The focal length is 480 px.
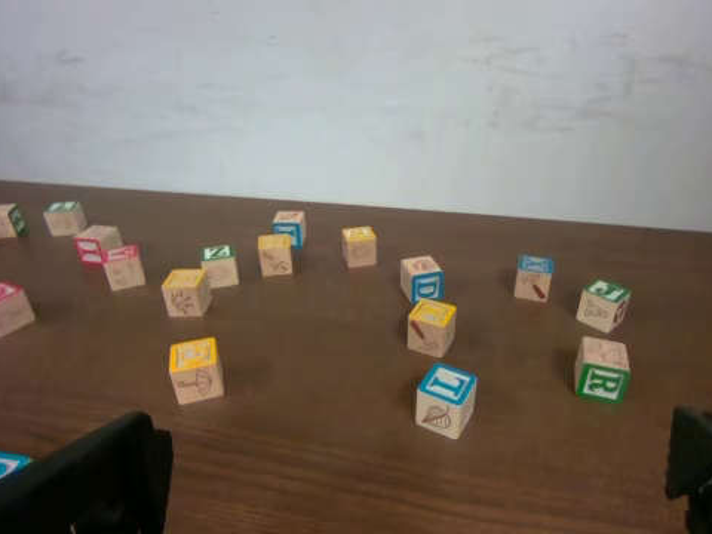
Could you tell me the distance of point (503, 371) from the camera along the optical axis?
0.357m

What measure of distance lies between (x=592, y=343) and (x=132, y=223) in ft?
1.760

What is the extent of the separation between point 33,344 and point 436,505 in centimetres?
34.4

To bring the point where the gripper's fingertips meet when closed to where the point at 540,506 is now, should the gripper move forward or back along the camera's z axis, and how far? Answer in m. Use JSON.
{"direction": "forward", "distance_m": 0.165}

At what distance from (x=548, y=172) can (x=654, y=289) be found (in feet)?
0.628

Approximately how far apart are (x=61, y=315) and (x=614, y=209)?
602 millimetres

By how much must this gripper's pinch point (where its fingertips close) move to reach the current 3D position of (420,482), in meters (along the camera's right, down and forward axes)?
(0.031, 0.091, 0.183)

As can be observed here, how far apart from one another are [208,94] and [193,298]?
0.318 m

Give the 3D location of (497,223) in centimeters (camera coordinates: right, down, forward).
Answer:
(17.8, -5.5, 58.9)

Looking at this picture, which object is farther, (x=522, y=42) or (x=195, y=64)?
(x=195, y=64)

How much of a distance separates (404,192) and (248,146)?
0.700 feet

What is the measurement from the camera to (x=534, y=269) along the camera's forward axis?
16.78 inches

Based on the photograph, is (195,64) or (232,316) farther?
(195,64)

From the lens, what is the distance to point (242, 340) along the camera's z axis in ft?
1.322

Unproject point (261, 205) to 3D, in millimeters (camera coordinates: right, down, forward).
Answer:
(-124, -82, 653)

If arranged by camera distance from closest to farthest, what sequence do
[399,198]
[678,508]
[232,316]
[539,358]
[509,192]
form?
[678,508]
[539,358]
[232,316]
[509,192]
[399,198]

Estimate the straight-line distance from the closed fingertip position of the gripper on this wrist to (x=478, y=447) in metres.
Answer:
0.229

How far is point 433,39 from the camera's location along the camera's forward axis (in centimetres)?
52.6

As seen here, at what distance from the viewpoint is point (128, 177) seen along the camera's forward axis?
71.2 centimetres

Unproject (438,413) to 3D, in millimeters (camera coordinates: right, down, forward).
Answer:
(52, 91, 299)

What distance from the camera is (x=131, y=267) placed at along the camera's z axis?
47.5cm

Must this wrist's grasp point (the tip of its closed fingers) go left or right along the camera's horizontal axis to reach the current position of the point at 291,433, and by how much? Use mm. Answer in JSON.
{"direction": "left", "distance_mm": 48}

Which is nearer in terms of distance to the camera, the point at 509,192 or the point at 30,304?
the point at 30,304

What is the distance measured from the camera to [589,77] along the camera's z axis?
50.5 centimetres

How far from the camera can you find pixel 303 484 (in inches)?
11.10

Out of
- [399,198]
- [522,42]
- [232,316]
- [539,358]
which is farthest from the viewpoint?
[399,198]

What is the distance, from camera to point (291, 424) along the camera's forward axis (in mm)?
322
